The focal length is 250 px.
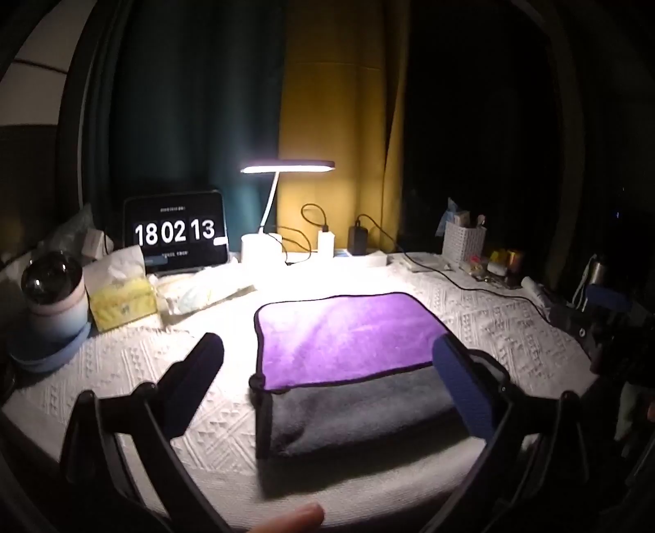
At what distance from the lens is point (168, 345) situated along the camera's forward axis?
28.7cm

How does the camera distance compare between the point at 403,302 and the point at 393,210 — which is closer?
the point at 403,302

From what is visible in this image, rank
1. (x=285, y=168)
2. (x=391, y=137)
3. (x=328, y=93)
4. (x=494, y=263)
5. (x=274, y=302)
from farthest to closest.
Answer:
(x=494, y=263), (x=391, y=137), (x=328, y=93), (x=274, y=302), (x=285, y=168)

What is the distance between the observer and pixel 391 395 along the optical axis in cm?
24.4

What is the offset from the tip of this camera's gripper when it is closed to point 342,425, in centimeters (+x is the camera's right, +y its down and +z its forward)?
(1.6, 11.4, 6.9)

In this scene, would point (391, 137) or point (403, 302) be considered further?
point (391, 137)

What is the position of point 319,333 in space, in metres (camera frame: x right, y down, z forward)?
(-0.009, 0.099, 0.357)

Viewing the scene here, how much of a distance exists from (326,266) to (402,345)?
29.0 cm

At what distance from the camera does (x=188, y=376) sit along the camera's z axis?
2.80 inches

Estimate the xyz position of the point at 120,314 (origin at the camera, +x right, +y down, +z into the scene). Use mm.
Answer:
(-320, 77, 289)

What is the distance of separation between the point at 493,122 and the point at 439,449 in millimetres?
860

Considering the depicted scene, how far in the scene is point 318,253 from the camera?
1.926ft

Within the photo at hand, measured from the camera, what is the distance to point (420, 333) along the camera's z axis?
362 millimetres

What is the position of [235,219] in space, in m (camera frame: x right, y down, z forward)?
(-0.218, -0.110, 0.569)

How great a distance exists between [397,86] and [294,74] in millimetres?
238

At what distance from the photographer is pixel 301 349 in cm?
31.7

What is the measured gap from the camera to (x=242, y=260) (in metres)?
0.547

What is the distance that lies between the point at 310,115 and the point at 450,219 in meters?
0.465

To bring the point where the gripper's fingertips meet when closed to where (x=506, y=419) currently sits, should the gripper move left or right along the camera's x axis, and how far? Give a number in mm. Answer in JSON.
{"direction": "right", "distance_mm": 52}

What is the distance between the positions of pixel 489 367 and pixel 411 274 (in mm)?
352

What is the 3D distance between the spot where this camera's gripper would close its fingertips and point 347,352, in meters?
0.208

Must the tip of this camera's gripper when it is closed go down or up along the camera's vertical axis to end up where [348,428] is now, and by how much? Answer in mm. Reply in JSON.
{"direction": "down", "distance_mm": 114}

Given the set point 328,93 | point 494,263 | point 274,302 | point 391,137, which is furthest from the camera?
point 494,263

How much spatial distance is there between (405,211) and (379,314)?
377 millimetres

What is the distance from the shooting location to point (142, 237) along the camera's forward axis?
17.23 inches

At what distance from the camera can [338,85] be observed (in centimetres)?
46.0
